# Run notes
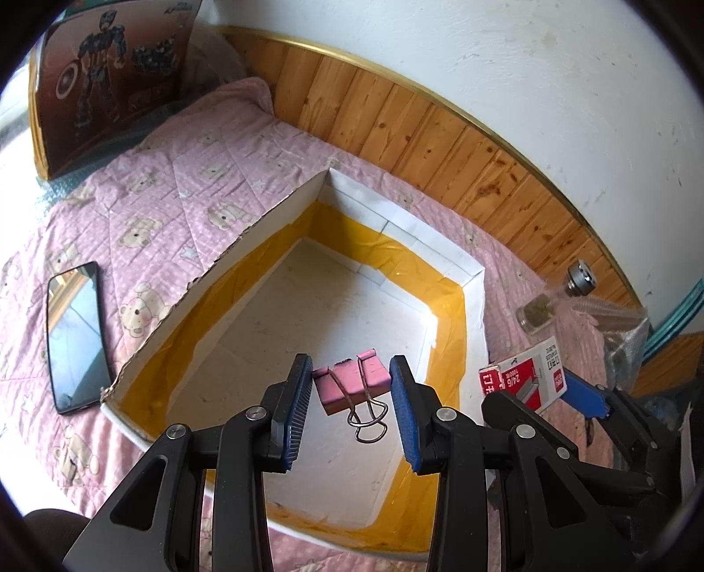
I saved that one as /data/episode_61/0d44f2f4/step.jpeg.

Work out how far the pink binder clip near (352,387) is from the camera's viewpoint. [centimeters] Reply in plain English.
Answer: Maybe 11.4 centimetres.
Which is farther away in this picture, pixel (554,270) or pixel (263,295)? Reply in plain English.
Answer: Pixel (554,270) is further away.
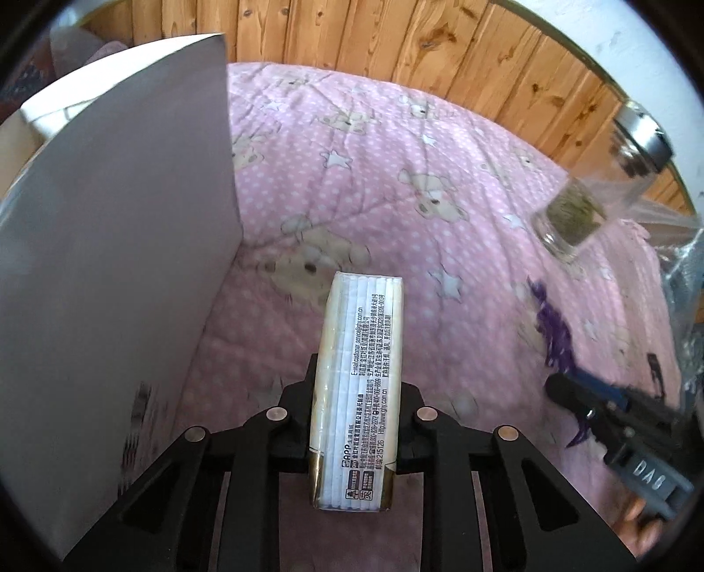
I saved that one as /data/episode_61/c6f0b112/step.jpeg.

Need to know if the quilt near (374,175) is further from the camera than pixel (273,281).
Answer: yes
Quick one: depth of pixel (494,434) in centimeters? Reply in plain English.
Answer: Roughly 6.6 centimetres from the viewpoint.
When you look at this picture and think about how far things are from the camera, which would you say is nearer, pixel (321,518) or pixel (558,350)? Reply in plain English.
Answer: pixel (321,518)
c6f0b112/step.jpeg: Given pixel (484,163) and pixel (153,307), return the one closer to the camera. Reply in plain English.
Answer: I'd say pixel (153,307).
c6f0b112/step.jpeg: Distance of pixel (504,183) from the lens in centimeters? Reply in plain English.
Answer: 24.9 centimetres from the camera.
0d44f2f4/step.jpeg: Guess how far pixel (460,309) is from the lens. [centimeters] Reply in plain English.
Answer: Depth: 30.6 centimetres.
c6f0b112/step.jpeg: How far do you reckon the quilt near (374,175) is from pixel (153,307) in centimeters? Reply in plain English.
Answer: Best guess: 18.3 centimetres.
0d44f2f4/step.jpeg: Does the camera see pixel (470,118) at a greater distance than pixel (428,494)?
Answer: yes
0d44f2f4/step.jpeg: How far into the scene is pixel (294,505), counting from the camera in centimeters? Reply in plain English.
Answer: Around 18.5 centimetres.
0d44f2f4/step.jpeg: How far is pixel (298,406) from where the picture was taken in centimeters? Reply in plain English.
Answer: Pixel (298,406) sits about 8.8 centimetres away.
